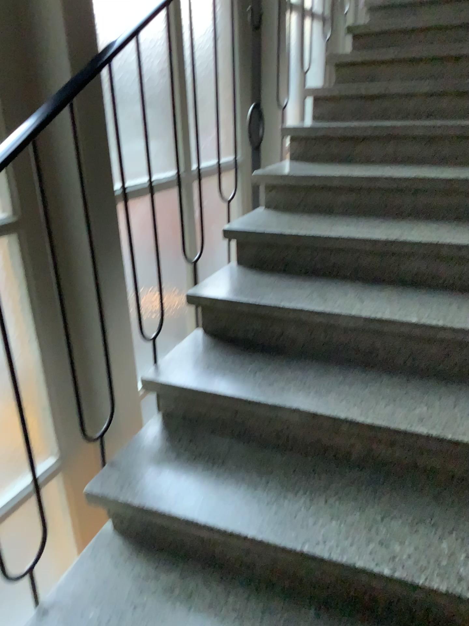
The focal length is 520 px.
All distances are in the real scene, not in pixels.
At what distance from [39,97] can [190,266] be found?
118cm

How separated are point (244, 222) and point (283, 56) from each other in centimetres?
118

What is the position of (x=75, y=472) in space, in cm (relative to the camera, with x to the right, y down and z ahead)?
(-62, 65, 203)

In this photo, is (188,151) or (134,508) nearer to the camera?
(134,508)

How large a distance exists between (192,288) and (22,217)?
61cm

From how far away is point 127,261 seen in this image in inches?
60.6

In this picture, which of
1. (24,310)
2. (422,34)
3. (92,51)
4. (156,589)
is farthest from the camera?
(422,34)

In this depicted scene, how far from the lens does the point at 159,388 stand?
155 centimetres

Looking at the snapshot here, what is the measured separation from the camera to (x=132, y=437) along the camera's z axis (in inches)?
75.7

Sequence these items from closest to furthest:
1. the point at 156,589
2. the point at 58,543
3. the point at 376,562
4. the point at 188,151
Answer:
1. the point at 376,562
2. the point at 156,589
3. the point at 58,543
4. the point at 188,151

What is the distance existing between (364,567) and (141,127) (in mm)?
1848

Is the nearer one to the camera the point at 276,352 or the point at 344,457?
the point at 344,457

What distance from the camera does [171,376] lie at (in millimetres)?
1569

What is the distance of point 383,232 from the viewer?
189cm

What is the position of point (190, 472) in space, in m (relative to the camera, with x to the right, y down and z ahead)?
(-0.12, 0.45, 1.42)

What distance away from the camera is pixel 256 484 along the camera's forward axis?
136 cm

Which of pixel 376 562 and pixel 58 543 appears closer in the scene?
pixel 376 562

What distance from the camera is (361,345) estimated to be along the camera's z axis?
62.9 inches

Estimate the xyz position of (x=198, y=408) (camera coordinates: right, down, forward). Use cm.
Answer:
(-11, 30, 153)

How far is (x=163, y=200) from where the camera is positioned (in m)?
2.41

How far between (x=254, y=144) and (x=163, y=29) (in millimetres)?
802

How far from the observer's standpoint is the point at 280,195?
2.19 meters

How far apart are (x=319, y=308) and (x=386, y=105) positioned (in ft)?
4.30
